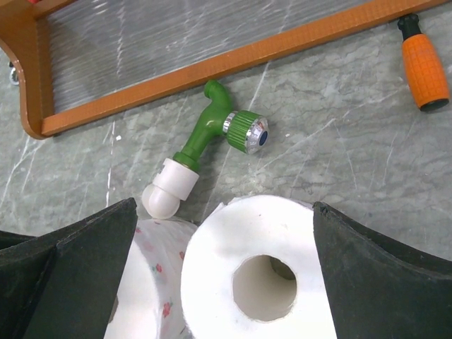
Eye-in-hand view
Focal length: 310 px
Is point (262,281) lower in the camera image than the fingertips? Yes.
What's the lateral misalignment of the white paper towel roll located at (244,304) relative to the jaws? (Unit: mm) 12 mm right.
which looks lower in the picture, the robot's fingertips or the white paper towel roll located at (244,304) The white paper towel roll located at (244,304).
